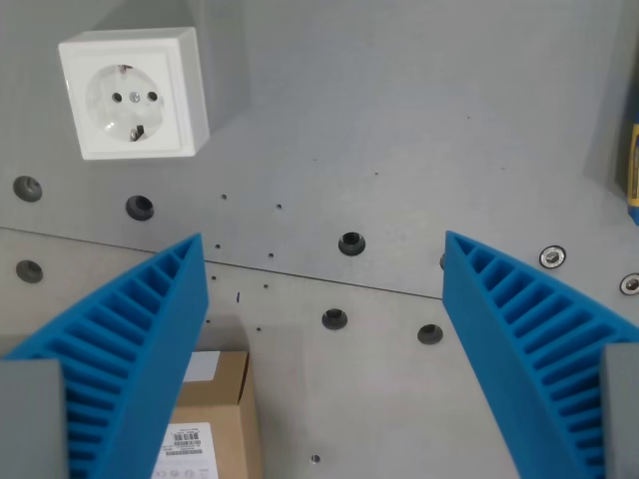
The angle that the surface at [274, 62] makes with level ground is 0 deg.
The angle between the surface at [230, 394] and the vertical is 1 deg.
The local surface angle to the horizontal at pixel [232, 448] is 2 deg.
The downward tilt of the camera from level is 64 deg.
